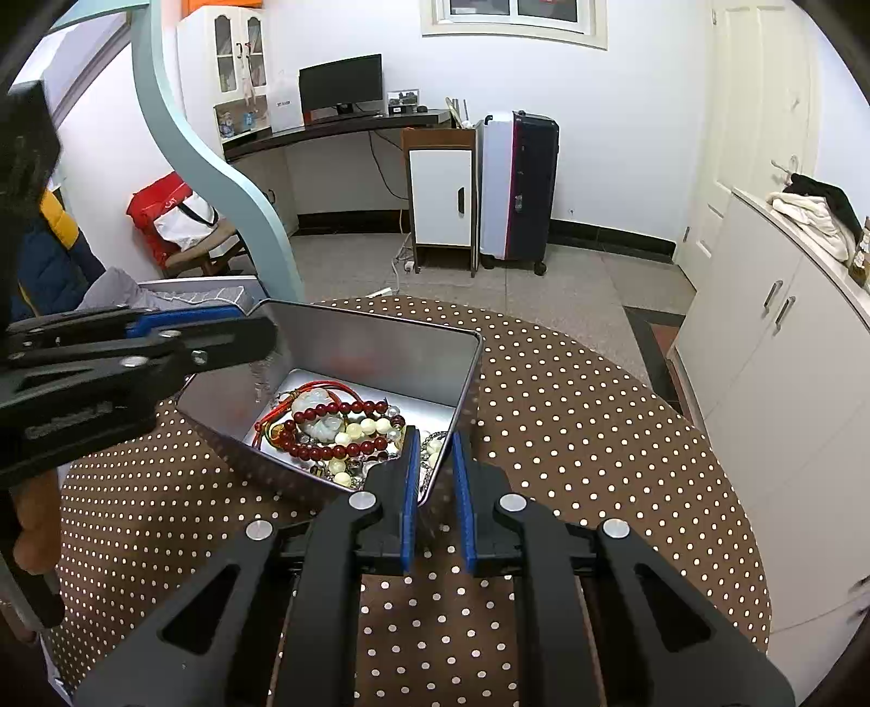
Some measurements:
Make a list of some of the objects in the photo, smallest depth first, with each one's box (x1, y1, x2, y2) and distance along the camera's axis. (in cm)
black suitcase: [480, 111, 559, 275]; 116.4 cm
white wooden cabinet: [409, 149, 474, 247]; 127.7 cm
black desk: [225, 110, 451, 163]; 133.6 cm
black computer monitor: [299, 54, 383, 114]; 136.9 cm

